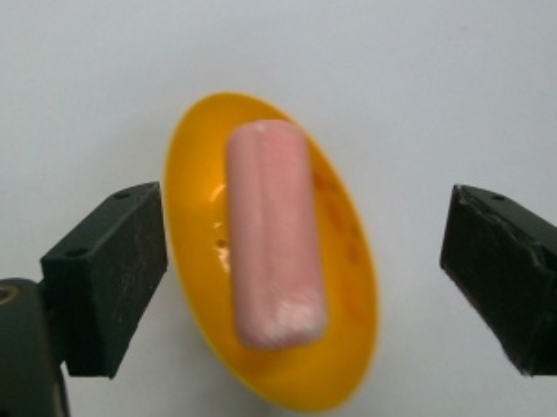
distance camera the pink sausage at (x=280, y=307)
Use cm. Format: JSON
=> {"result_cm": 12.0}
Width of the pink sausage at (x=280, y=307) greater than 1.5 centimetres? Format: JSON
=> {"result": true}
If you measured the pink sausage at (x=280, y=307) with a tape, what would you get along its longest side in cm? Format: JSON
=> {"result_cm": 7.5}
Tell me how far into the scene the yellow oval dish at (x=303, y=378) sits, measured from the camera. Use cm. Format: JSON
=> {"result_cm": 14.1}
